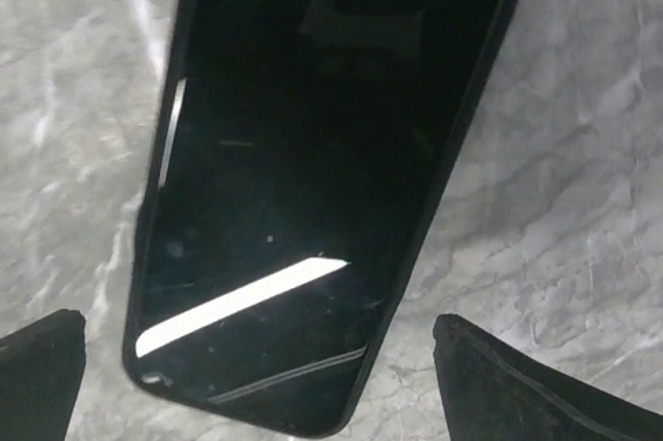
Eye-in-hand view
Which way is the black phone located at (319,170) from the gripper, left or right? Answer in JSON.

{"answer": "right"}

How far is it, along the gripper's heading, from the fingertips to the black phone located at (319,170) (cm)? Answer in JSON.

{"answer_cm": 3.5}

